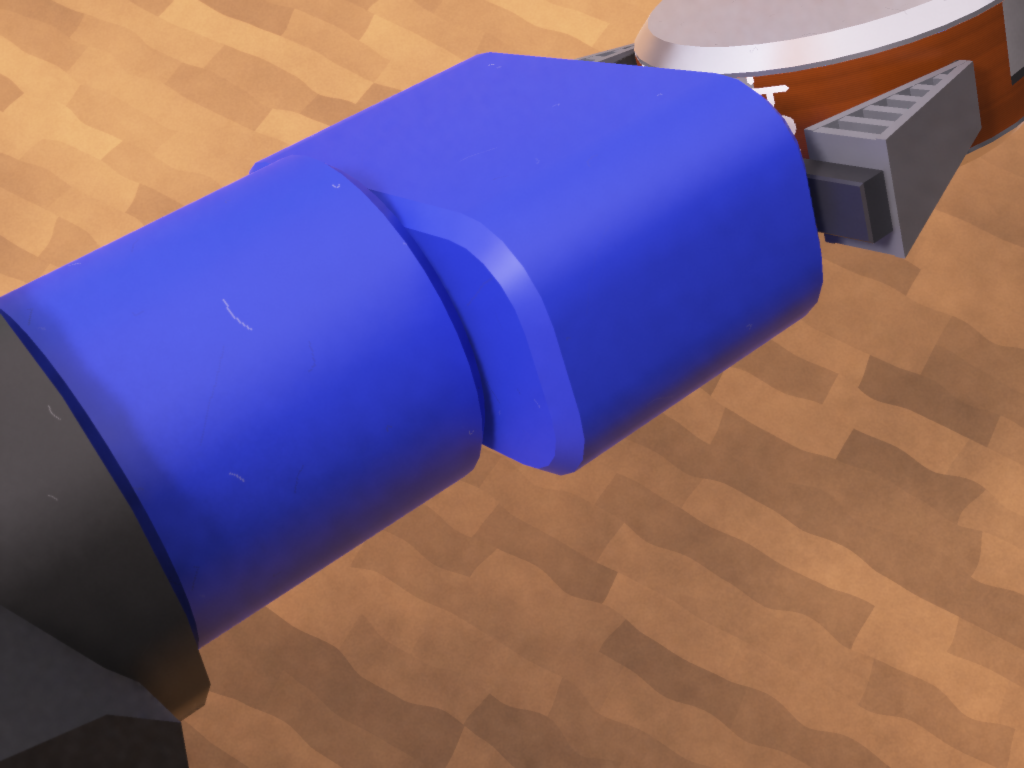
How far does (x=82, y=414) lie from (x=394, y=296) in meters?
0.051

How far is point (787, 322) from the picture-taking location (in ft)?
0.808

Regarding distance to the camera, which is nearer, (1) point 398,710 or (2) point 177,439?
(2) point 177,439

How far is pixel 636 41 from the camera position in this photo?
1.012 feet

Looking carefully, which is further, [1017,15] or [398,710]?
[398,710]

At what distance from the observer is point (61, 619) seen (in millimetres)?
188

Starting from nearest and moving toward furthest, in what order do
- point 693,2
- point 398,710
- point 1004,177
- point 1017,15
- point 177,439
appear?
point 177,439 < point 1017,15 < point 693,2 < point 398,710 < point 1004,177

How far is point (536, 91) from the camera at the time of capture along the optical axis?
0.855 ft

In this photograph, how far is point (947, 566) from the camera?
407 millimetres

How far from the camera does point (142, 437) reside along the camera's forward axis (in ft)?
0.659

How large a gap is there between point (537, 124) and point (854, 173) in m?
0.055

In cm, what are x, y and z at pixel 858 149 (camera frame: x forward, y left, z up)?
(23.6, -5.9, 4.0)

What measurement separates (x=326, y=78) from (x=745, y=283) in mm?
292

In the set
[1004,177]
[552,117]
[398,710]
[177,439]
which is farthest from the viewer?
[1004,177]

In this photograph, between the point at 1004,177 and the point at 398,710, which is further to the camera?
the point at 1004,177

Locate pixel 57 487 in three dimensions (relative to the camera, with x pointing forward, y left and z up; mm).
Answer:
(188, 61, -14)

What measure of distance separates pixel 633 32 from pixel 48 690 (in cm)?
37.7

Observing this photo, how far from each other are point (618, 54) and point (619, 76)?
0.074 m

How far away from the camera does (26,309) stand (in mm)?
211

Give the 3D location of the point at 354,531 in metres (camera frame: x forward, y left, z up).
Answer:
(0.229, 0.026, -0.024)

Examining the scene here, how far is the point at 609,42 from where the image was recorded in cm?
49.5

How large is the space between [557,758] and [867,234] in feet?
0.664

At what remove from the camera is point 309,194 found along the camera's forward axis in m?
0.226
